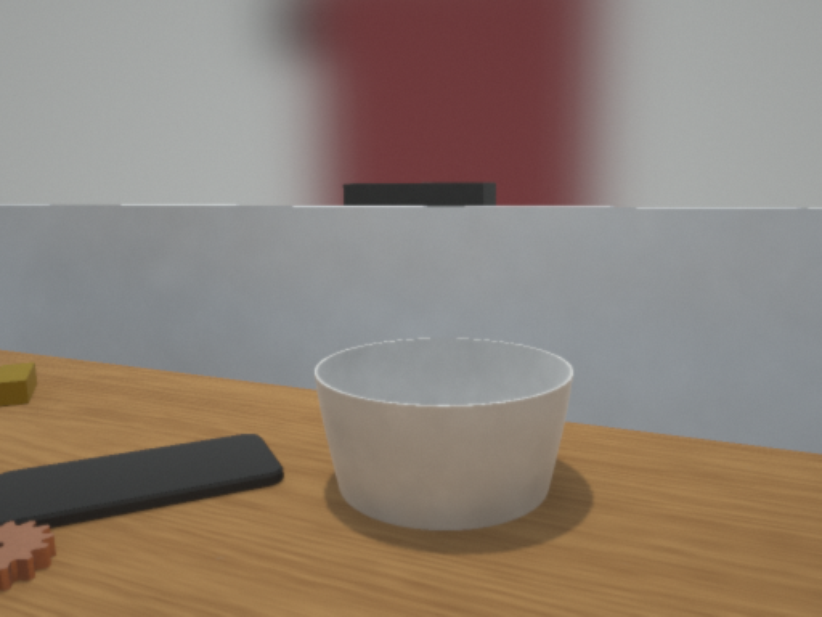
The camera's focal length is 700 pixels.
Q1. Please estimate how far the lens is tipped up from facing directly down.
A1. about 80°

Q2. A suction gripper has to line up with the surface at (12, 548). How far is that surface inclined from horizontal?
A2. about 1°

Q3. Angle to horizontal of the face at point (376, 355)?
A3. about 83°

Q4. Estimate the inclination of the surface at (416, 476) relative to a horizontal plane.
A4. about 80°

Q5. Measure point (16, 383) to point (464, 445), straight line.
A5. about 41cm

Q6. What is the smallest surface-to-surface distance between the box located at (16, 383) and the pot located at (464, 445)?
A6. about 30cm

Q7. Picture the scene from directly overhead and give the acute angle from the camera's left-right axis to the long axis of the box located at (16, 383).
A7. about 68°

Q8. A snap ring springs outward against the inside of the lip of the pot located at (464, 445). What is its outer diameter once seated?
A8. about 14cm

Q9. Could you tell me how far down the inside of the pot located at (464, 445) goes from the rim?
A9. about 7cm

